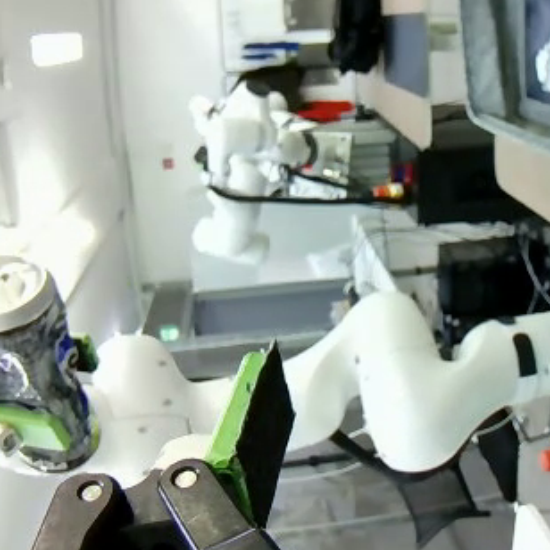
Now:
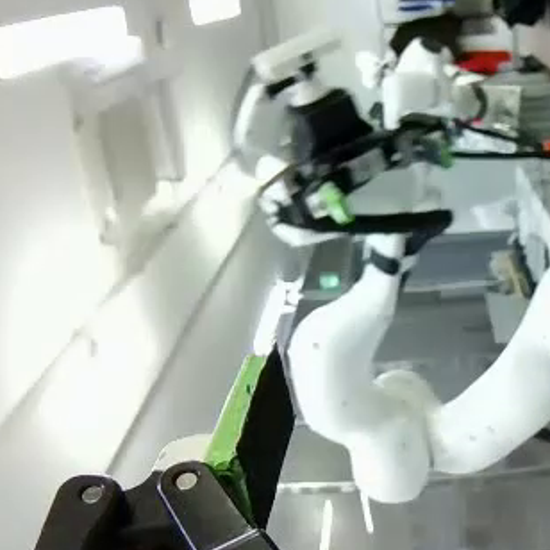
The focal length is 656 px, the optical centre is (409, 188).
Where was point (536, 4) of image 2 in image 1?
[370, 51]
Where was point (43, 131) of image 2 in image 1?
out of view
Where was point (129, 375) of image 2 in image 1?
out of view
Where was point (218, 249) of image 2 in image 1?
hidden
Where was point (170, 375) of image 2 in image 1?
hidden
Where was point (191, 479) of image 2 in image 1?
on the gripper
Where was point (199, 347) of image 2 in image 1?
hidden
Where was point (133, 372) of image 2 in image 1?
out of view
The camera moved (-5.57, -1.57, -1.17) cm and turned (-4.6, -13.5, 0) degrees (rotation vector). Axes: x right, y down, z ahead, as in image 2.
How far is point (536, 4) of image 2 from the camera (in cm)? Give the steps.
In image 1: (370, 51)
Lens distortion: too large to triangulate
Estimated depth ~ 223.4 cm
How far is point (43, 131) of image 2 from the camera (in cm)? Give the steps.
In image 1: out of view, so can't triangulate
Estimated depth ~ 219.1 cm
